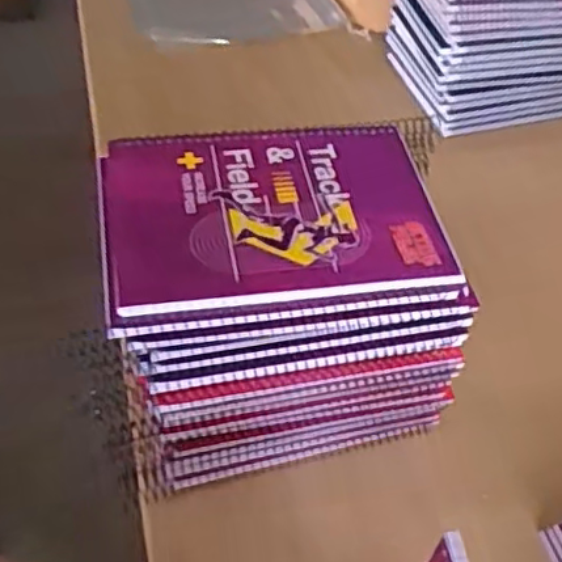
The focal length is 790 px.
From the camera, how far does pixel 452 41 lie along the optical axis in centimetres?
82.1

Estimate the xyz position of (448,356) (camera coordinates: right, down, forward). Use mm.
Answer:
(114, 52, 531)

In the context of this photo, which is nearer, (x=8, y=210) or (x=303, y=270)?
(x=303, y=270)

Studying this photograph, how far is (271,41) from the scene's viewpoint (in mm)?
1109

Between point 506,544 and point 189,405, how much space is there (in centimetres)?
24.0

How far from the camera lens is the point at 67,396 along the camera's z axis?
6.052 ft

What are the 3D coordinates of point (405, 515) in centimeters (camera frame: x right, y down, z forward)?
(8.9, 16.7, 56.1)

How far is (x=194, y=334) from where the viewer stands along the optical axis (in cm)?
45.6

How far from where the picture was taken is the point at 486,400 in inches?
26.26

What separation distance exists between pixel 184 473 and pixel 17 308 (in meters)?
1.660

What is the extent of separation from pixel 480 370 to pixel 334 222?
9.95 inches

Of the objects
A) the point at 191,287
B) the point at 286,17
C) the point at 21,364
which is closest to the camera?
the point at 191,287

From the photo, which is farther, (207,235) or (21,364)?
(21,364)

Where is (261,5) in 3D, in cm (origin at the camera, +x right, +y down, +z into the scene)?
(-2.8, -40.2, 115.7)

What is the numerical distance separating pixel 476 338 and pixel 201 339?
0.318 meters

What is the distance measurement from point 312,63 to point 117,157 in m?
0.616

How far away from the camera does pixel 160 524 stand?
0.560 metres

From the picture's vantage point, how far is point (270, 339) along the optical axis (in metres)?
0.477

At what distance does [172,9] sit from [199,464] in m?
0.779

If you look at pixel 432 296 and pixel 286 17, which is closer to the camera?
pixel 432 296

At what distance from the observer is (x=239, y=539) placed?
22.03 inches

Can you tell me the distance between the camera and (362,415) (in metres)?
0.571

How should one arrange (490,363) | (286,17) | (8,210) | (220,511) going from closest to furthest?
(220,511) → (490,363) → (286,17) → (8,210)
